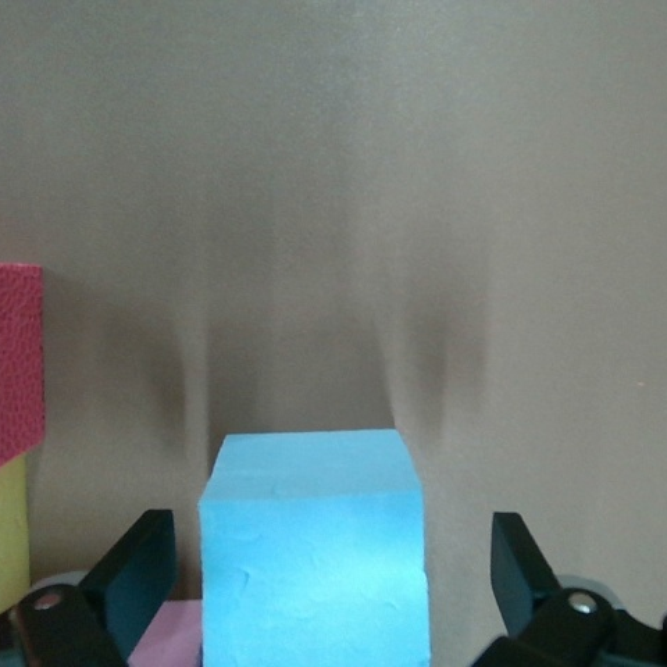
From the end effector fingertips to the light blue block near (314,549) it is 3.9 cm.
